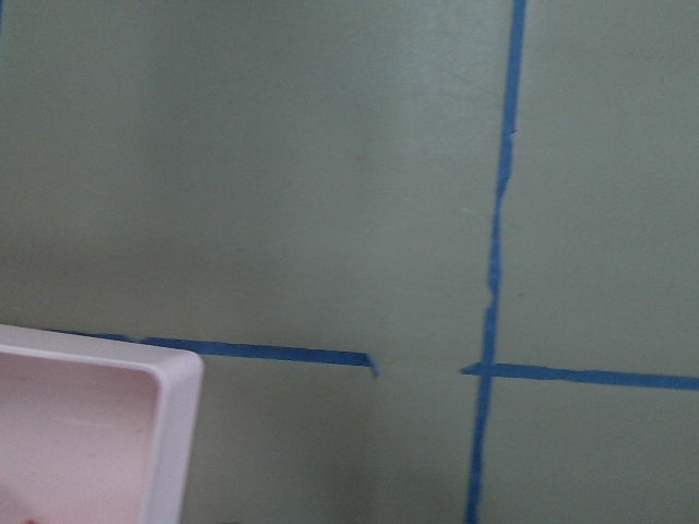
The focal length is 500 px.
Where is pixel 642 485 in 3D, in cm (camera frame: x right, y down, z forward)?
(22.0, 17.0, 38.0)

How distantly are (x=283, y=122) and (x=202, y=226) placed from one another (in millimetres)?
101

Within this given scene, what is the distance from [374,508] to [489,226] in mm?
230

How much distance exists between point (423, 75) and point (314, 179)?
0.116 m

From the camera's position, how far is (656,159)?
0.386 meters

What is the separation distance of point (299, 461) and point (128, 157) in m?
0.266

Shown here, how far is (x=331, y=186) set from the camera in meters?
0.386

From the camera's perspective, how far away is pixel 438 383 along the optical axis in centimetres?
38.1

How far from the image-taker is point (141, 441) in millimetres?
381

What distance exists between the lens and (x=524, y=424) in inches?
14.98

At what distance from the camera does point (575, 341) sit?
38.2 centimetres

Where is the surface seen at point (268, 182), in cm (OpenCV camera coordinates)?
(-6.3, -5.9, 38.7)

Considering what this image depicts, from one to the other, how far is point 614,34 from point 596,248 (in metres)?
0.166

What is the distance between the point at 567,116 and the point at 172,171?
30.6 cm

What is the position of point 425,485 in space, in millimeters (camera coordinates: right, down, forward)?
(56, 169, 380)

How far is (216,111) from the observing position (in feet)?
1.273

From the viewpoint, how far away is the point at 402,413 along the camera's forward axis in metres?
0.381

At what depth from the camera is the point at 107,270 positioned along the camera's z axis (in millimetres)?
386
